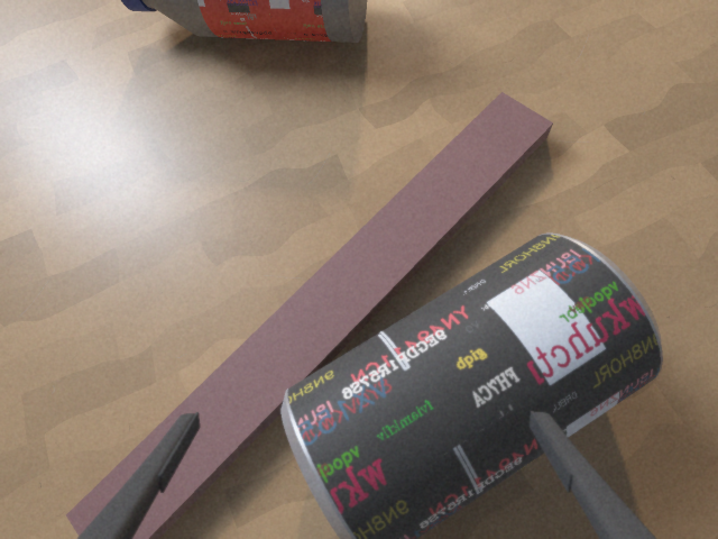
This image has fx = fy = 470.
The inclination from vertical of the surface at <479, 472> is 40 deg.
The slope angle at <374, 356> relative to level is 42 deg.
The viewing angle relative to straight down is 23 deg.
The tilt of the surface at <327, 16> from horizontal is 81 deg.
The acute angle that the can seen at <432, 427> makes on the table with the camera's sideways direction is 31 deg.
